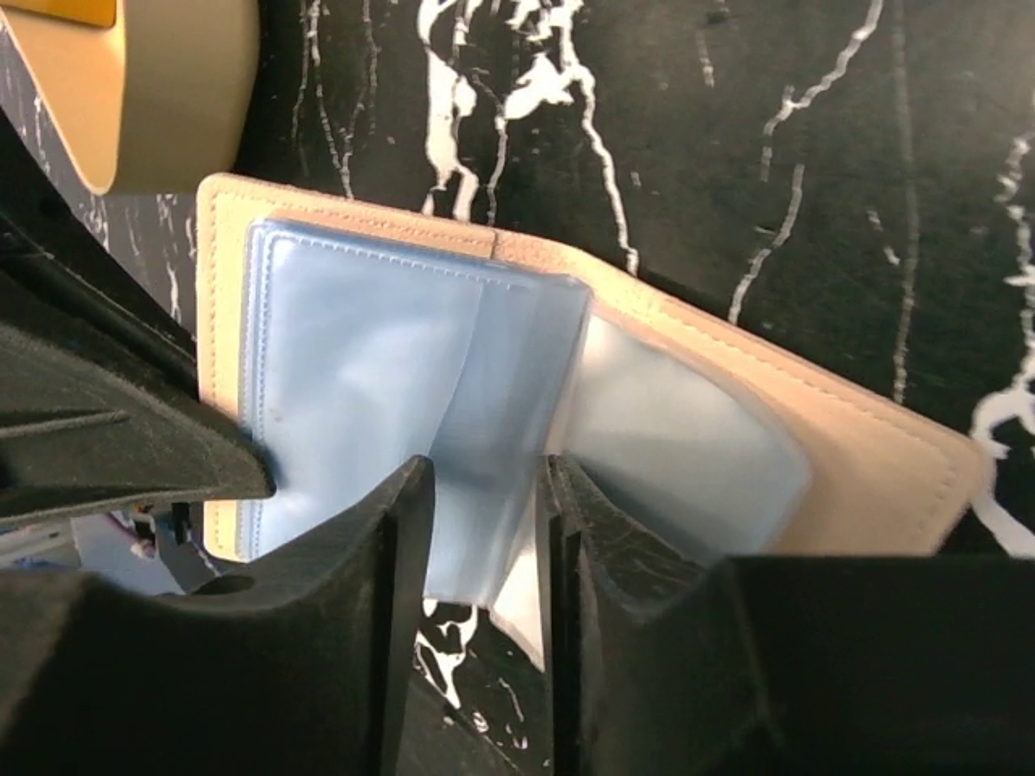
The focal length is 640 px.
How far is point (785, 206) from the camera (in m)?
0.106
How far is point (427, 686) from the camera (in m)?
0.224
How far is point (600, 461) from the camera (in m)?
0.131
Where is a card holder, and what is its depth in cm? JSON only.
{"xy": [390, 351], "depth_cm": 13.3}
